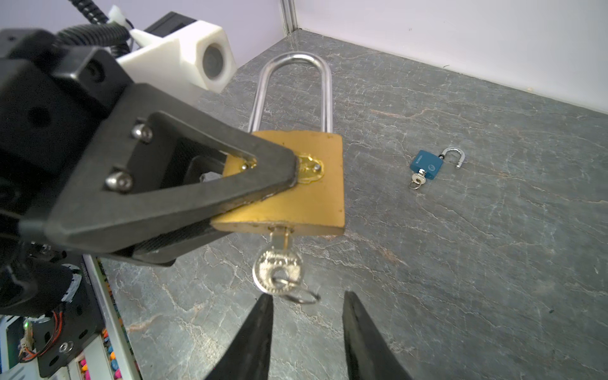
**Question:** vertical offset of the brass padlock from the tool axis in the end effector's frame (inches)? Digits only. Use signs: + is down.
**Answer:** -1.5

